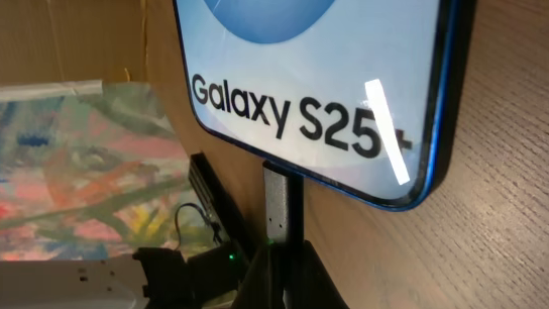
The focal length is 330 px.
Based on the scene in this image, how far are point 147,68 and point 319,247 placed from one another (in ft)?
2.099

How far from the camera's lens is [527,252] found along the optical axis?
0.176 m

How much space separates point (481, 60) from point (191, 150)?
51.6 centimetres

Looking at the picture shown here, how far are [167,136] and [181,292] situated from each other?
676 millimetres

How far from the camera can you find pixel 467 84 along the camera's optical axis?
0.606 ft

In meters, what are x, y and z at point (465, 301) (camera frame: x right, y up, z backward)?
(0.124, -0.095, -0.212)

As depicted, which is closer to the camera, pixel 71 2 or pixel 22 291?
pixel 22 291

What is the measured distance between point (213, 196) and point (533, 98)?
1.391 feet

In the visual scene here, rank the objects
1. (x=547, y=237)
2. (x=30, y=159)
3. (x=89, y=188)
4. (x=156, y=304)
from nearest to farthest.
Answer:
(x=547, y=237)
(x=156, y=304)
(x=30, y=159)
(x=89, y=188)

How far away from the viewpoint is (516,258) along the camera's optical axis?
7.14 inches

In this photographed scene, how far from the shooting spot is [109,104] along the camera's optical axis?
2.714 ft

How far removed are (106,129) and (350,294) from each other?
79.5 cm

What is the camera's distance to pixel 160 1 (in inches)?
23.87

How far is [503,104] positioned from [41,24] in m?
0.768

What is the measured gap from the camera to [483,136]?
0.183m

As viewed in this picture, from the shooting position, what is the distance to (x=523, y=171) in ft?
0.559

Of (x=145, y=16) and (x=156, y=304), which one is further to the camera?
(x=145, y=16)

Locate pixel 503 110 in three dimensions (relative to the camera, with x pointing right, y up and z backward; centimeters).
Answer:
(12.2, 2.3, -17.3)

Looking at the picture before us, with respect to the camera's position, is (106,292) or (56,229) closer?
(106,292)

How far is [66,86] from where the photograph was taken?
730 mm

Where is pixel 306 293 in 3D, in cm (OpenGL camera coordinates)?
(0.6, -2.8, -6.6)

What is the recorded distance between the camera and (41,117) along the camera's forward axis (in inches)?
30.34

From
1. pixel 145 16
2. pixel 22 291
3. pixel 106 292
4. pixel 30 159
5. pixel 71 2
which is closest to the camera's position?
pixel 22 291
